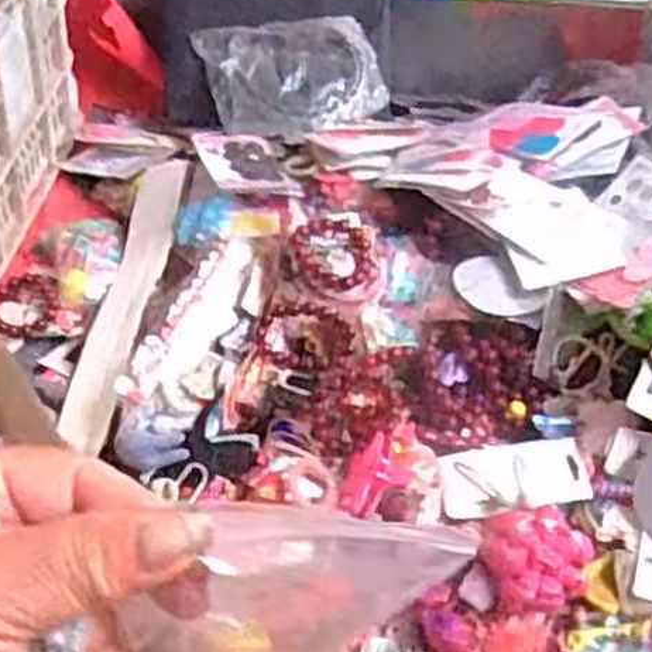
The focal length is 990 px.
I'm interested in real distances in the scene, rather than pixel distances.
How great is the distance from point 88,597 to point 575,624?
685mm

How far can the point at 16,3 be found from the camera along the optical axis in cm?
102.7

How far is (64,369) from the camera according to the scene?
1.03m

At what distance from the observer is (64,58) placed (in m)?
1.19

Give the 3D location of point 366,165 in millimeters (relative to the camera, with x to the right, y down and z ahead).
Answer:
(43, -172, 1081)

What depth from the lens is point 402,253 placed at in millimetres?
1021

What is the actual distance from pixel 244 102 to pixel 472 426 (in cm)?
48.7

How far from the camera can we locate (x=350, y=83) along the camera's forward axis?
116.9cm

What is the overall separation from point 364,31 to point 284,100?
0.14m

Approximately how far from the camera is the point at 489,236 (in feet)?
3.28

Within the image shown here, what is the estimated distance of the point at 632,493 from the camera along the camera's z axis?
87.8 centimetres

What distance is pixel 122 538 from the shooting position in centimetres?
23.7

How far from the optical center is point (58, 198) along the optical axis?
1.21 metres

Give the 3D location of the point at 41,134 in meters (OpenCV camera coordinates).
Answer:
(-0.336, -0.225, 1.169)

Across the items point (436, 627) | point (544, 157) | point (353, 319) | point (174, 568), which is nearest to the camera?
point (174, 568)

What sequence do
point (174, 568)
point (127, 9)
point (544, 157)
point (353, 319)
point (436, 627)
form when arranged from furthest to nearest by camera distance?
1. point (127, 9)
2. point (544, 157)
3. point (353, 319)
4. point (436, 627)
5. point (174, 568)

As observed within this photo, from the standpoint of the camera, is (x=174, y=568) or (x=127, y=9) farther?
(x=127, y=9)

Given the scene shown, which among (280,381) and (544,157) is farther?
(544,157)

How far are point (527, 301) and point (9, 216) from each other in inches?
23.03

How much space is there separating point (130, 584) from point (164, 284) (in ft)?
2.67

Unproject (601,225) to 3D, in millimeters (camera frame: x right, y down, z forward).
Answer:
(270, -98, 996)

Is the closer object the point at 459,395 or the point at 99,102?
the point at 459,395

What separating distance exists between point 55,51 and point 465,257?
54.1cm
